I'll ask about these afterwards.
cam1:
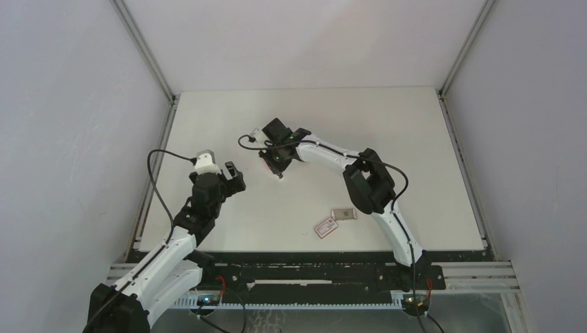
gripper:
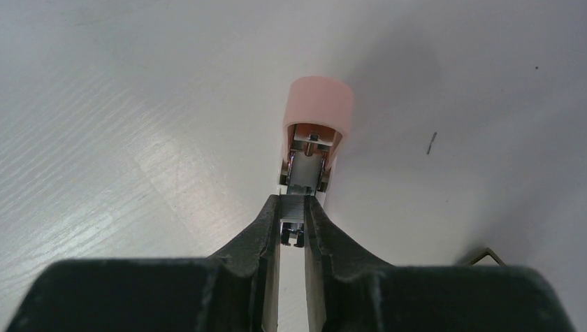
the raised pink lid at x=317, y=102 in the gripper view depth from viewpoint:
91 millimeters.
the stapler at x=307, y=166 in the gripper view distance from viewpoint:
139 millimeters.
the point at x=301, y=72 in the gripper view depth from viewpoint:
153 millimeters.
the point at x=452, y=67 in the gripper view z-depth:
147 millimeters.
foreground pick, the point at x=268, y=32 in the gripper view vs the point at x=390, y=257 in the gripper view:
The point at x=268, y=32 in the gripper view.
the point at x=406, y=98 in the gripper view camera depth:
153 millimeters.
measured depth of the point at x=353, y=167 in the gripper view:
166 millimeters.
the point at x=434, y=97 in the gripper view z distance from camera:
152 millimeters.
